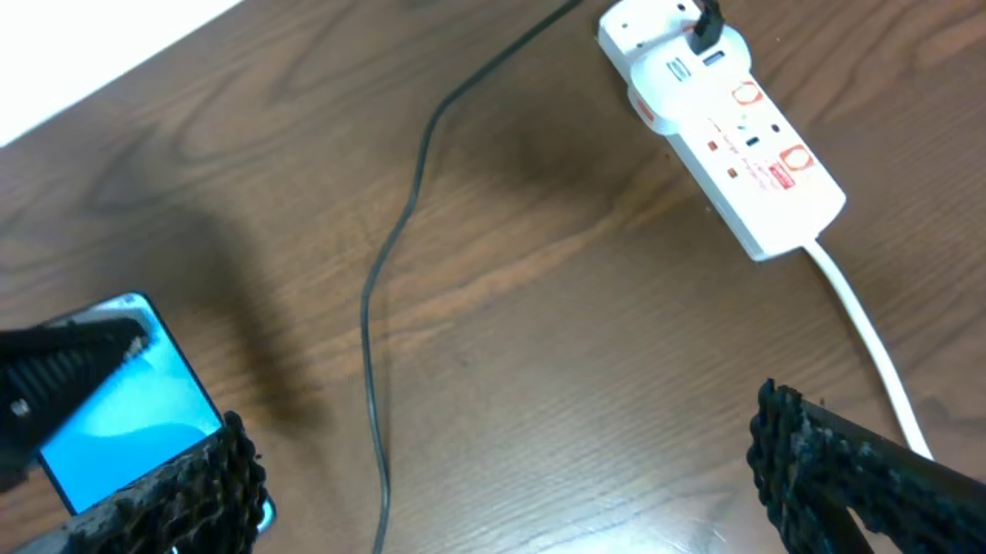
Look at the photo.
- The white adapter at x=700, y=100 — how far ahead of the fingertips along the approach axis? I need it in cm.
= 25.0
- What's the along-axis gap between the gripper tips and the phone? I need it in cm.
= 13.8
- To center the gripper on the phone, go left or right?
= left
